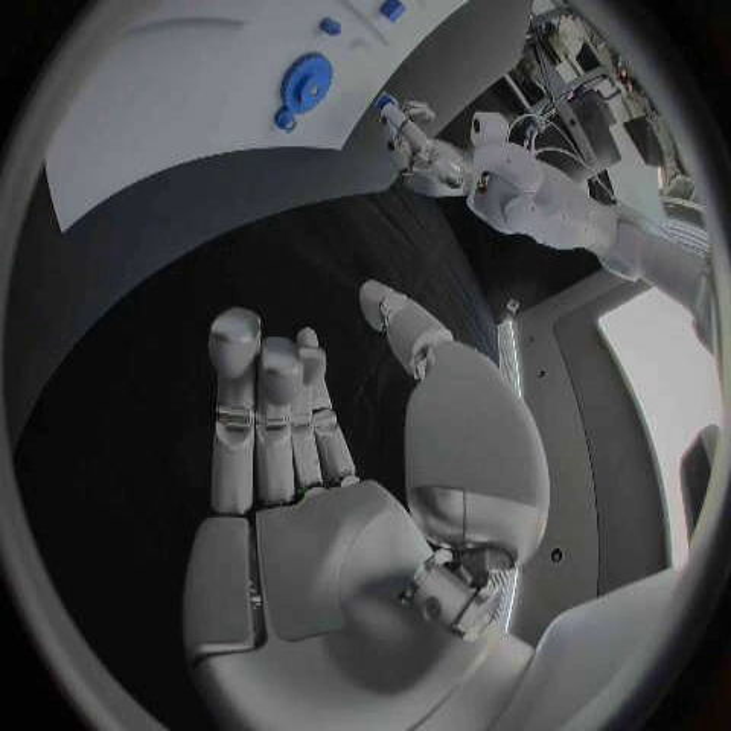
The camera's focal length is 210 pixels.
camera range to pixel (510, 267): 248 centimetres
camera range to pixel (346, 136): 27 centimetres
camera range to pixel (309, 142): 23 centimetres
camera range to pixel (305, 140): 22 centimetres
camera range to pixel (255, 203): 27 centimetres
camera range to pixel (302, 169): 28 centimetres
